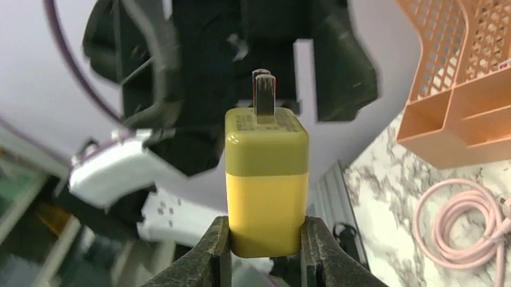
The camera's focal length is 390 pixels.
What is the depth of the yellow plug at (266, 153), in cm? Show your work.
Physical span: about 6.1 cm
Edges: (266, 74), (266, 256)
Apparent span = 256 - 74 = 182 px
Depth = focal length * physical span / apparent span = 390 * 6.1 / 182 = 13.1 cm
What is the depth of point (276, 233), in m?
0.131
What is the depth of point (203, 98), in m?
0.217
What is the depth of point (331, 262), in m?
0.095
